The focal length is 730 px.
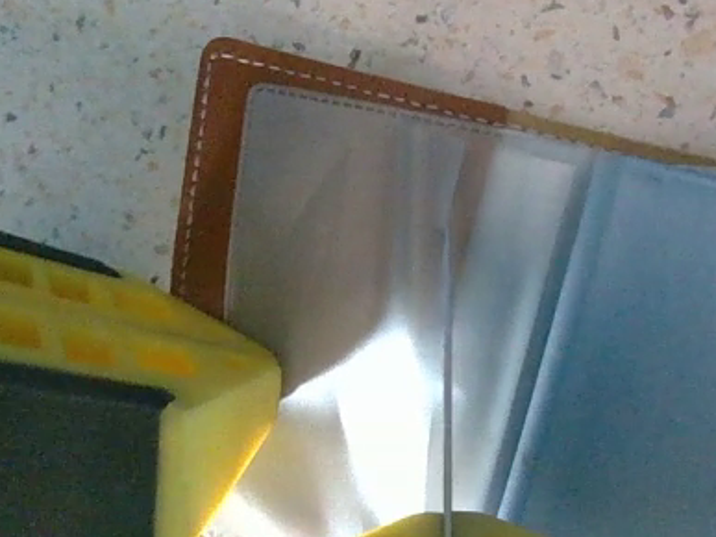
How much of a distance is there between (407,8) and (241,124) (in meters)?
0.041

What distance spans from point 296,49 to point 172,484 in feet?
0.277

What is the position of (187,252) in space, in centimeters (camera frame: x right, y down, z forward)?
(-3.6, -0.3, 15.9)

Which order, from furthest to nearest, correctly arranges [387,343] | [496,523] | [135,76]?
[135,76]
[387,343]
[496,523]

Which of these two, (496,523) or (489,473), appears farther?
(489,473)

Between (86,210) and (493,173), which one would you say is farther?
(86,210)

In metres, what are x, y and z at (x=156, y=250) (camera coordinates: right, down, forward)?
(-0.043, -0.004, 0.164)

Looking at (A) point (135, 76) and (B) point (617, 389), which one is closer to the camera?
(B) point (617, 389)

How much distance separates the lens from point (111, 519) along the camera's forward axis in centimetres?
11.1

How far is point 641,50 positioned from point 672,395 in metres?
0.059

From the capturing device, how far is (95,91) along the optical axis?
16.6 centimetres

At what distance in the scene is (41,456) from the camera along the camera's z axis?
102 millimetres

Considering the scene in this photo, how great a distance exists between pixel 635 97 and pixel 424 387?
0.214 ft

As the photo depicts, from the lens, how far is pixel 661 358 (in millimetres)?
116

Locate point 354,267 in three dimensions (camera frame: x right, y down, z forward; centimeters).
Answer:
(0.0, 0.0, 14.5)

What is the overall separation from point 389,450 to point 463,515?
5.6 centimetres

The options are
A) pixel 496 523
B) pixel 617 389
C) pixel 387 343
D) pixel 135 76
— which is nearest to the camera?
pixel 496 523

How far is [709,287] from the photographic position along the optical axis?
0.371 ft

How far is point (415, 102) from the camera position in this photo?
136 mm

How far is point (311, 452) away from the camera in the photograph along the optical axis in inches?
5.98

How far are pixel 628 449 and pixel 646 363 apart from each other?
15 millimetres

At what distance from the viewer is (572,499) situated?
0.125 m

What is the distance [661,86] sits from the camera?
0.119m
